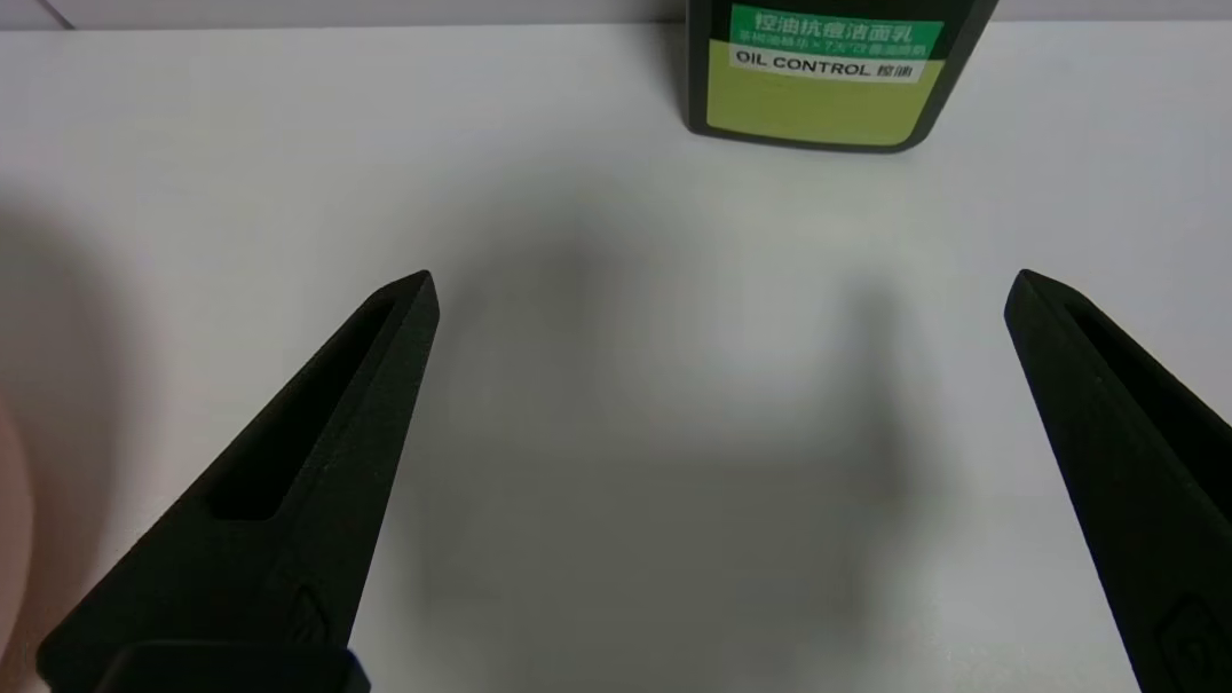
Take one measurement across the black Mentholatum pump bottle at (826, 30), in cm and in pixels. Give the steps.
Actual span: about 6.2 cm
Edge pixels: (688, 30), (981, 30)
Apparent span = 981 - 688 = 293 px
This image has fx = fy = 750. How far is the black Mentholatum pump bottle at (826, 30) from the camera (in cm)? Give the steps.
Depth = focal length * actual span / apparent span = 750 * 6.2 / 293 = 15.9 cm
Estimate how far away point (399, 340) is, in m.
0.10
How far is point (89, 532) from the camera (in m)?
0.17
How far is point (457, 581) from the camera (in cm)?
16.8
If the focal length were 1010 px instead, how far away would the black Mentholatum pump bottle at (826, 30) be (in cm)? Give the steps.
Depth = focal length * actual span / apparent span = 1010 * 6.2 / 293 = 21.4 cm
